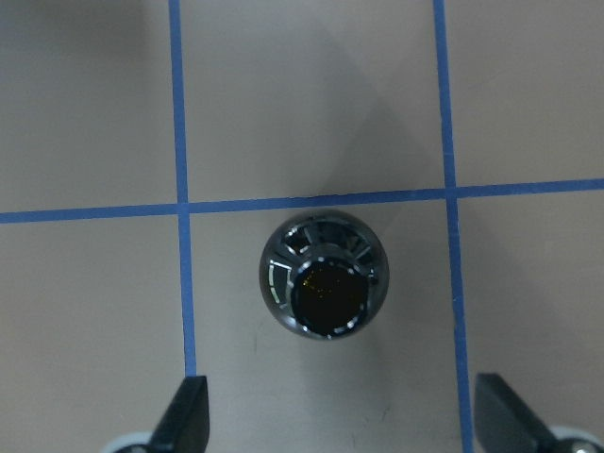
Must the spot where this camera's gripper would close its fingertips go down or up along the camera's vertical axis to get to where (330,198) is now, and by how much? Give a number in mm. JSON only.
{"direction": "up", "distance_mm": 83}

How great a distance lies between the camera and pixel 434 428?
38.5 cm

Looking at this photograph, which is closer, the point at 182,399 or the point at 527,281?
the point at 182,399

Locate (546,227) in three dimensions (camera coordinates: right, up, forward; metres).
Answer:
(0.214, -0.002, 0.388)

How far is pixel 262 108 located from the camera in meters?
0.395

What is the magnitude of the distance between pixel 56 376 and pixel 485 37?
493 millimetres

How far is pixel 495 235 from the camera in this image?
38.9 cm

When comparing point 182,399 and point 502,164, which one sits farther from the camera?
point 502,164

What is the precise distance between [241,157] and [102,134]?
12.8 cm

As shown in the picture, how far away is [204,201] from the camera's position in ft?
1.292

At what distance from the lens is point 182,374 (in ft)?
1.280

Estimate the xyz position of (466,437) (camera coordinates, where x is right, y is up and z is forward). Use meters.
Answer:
(0.142, -0.187, 0.384)

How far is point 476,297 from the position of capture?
0.387 metres

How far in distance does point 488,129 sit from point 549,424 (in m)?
0.266

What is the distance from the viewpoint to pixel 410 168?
1.284 ft

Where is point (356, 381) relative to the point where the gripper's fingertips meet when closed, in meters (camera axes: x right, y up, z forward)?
(0.033, -0.080, 0.227)

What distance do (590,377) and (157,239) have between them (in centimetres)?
40.5

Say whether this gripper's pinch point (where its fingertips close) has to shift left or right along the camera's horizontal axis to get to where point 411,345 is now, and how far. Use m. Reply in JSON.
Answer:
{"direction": "right", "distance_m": 0.082}

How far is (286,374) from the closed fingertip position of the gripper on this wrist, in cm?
24.1

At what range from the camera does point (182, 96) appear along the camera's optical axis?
39.6cm

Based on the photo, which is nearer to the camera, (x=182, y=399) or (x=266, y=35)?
(x=182, y=399)

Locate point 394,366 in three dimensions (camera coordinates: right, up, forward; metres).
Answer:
(0.078, -0.125, 0.387)

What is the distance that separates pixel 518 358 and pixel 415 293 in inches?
4.21

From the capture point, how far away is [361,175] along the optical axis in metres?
0.392

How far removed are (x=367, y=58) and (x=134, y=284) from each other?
0.962 ft
